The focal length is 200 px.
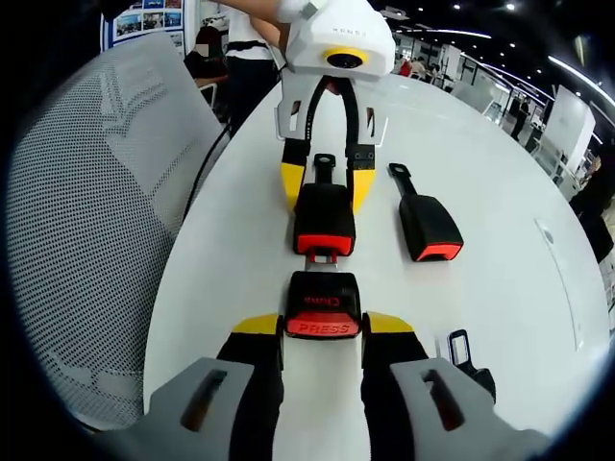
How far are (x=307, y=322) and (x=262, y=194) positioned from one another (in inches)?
6.05

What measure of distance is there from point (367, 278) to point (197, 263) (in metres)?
0.151

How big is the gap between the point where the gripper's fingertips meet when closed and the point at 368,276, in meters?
0.061

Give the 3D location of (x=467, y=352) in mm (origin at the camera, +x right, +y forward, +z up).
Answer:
(123, 106, -99)

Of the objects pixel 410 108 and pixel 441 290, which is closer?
pixel 441 290

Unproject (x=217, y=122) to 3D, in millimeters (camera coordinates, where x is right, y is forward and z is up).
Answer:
(-168, 291, 187)

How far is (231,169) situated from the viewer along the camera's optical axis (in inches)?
9.98

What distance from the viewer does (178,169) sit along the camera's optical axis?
0.215 meters

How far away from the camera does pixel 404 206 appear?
19.4cm

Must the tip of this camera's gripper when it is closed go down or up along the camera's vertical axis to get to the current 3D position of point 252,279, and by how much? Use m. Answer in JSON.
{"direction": "up", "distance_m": 0.022}

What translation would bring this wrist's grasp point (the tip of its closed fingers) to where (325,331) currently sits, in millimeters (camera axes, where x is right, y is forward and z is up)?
(3, -10, -1)

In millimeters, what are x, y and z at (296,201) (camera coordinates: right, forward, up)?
(-16, 185, 26)

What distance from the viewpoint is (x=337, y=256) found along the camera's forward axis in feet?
0.574

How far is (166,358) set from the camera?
10.5 cm

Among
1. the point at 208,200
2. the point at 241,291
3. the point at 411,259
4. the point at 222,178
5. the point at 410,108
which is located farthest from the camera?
the point at 410,108

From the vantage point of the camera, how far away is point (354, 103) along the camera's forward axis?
14.8cm

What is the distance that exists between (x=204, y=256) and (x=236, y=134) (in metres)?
0.255

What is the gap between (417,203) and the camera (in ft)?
0.608

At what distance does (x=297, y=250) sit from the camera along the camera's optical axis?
16.8 centimetres

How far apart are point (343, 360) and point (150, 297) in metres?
0.193

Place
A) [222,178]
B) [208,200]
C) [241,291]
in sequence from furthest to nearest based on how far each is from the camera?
[222,178]
[208,200]
[241,291]

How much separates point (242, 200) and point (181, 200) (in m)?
0.091

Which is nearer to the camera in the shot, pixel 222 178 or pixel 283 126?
pixel 283 126

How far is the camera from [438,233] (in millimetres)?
158

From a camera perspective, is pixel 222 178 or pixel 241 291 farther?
pixel 222 178

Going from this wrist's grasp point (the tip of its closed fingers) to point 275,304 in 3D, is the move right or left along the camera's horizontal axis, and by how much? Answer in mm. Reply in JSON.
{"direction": "left", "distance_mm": 34}

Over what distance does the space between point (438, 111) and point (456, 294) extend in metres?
0.701
